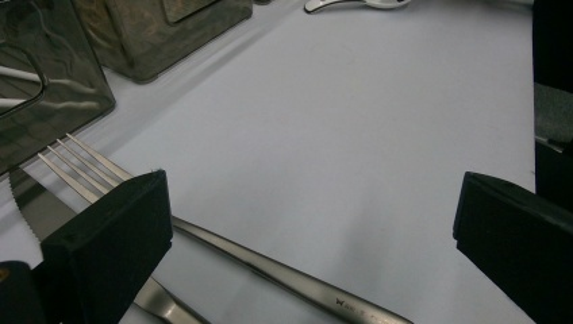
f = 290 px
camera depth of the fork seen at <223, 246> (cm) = 14.4
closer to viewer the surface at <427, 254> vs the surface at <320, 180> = surface at <427, 254>
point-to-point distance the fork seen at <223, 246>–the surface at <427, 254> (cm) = 10.4
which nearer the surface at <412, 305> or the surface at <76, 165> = surface at <412, 305>
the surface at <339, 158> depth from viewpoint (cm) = 18.8
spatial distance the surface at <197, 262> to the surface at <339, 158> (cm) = 10.3
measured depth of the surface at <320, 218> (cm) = 16.0
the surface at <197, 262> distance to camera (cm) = 13.9
